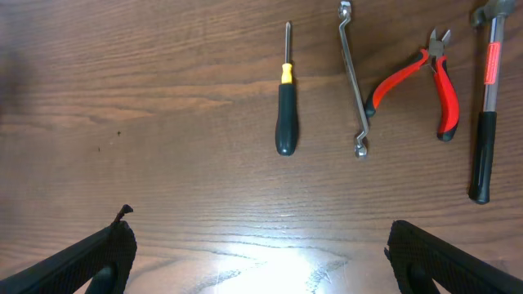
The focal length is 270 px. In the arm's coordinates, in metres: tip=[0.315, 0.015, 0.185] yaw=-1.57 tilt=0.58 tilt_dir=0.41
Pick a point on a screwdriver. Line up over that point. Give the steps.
Screwdriver: at (288, 109)
Going straight down, the gripper lands at: (305, 196)
Gap right in the image ~ -0.017 m
Gap up in the image ~ 0.090 m
Image right, in the arm's axes = (cos(yaw), sin(yaw)) = (cos(-1.57), sin(-1.57)) = (0.001, -1.000)
Image up, in the arm's axes = (-sin(yaw), cos(yaw)) = (1.000, 0.001)
Move = gap right * image right + gap up * image up = -0.017 * (0.001, -1.000) + 0.090 * (1.000, 0.001) = (0.090, 0.017) m
New position = tip + move = (0.315, 0.015) + (0.090, 0.017) = (0.405, 0.032) m
Distance to move = sqrt(0.090**2 + 0.017**2) = 0.092 m
Lined up to begin with (within 0.02 m)? 0.092 >= 0.02, so no
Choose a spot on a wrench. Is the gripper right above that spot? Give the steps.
Wrench: at (362, 154)
Going straight down, the gripper lands at: (305, 196)
Gap right in the image ~ 0.057 m
Gap up in the image ~ 0.043 m
Image right, in the arm's axes = (cos(yaw), sin(yaw)) = (cos(-1.57), sin(-1.57)) = (0.001, -1.000)
Image up, in the arm's axes = (-sin(yaw), cos(yaw)) = (1.000, 0.001)
Move = gap right * image right + gap up * image up = 0.057 * (0.001, -1.000) + 0.043 * (1.000, 0.001) = (0.043, -0.057) m
New position = tip + move = (0.315, 0.015) + (0.043, -0.057) = (0.358, -0.042) m
Distance to move = sqrt(0.043**2 + (-0.057)**2) = 0.071 m
Lined up (within 0.02 m)? 0.071 >= 0.02, so no
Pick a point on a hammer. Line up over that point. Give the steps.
Hammer: at (493, 13)
Going straight down, the gripper lands at: (305, 196)
Gap right in the image ~ 0.162 m
Gap up in the image ~ 0.162 m
Image right, in the arm's axes = (cos(yaw), sin(yaw)) = (cos(-1.57), sin(-1.57)) = (0.001, -1.000)
Image up, in the arm's axes = (-sin(yaw), cos(yaw)) = (1.000, 0.001)
Move = gap right * image right + gap up * image up = 0.162 * (0.001, -1.000) + 0.162 * (1.000, 0.001) = (0.162, -0.162) m
New position = tip + move = (0.315, 0.015) + (0.162, -0.162) = (0.477, -0.147) m
Distance to move = sqrt(0.162**2 + (-0.162)**2) = 0.229 m
Lined up to begin with (within 0.02 m)? 0.229 >= 0.02, so no
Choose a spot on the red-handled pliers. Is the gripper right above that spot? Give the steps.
Red-handled pliers: at (435, 54)
Going straight down, the gripper lands at: (305, 196)
Gap right in the image ~ 0.124 m
Gap up in the image ~ 0.138 m
Image right, in the arm's axes = (cos(yaw), sin(yaw)) = (cos(-1.57), sin(-1.57)) = (0.001, -1.000)
Image up, in the arm's axes = (-sin(yaw), cos(yaw)) = (1.000, 0.001)
Move = gap right * image right + gap up * image up = 0.124 * (0.001, -1.000) + 0.138 * (1.000, 0.001) = (0.138, -0.124) m
New position = tip + move = (0.315, 0.015) + (0.138, -0.124) = (0.453, -0.109) m
Distance to move = sqrt(0.138**2 + (-0.124)**2) = 0.186 m
Lined up (within 0.02 m)? 0.186 >= 0.02, so no
